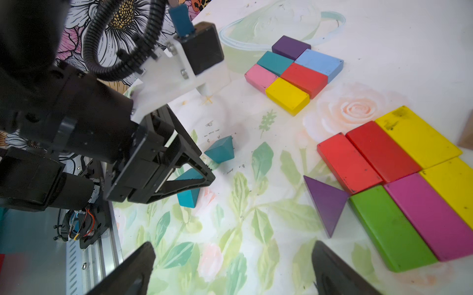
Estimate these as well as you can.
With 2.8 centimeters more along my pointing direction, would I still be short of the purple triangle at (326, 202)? Yes
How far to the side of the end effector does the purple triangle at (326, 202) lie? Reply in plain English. The side-to-side move that centers the gripper on the purple triangle at (326, 202) is 8.6 centimeters to the right.
